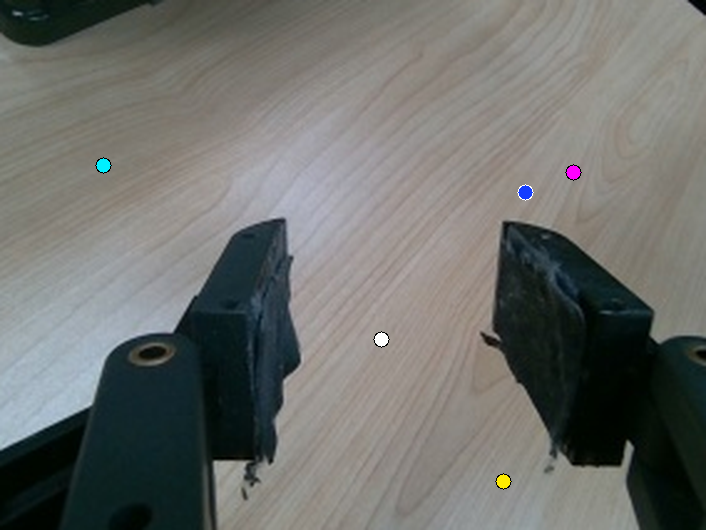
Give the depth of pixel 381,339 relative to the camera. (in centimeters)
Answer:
21.4
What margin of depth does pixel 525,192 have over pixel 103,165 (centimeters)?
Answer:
8.4
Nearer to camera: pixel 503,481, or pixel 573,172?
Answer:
pixel 503,481
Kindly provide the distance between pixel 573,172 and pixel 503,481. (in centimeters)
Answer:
18.5
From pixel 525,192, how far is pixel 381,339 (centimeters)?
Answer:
12.8
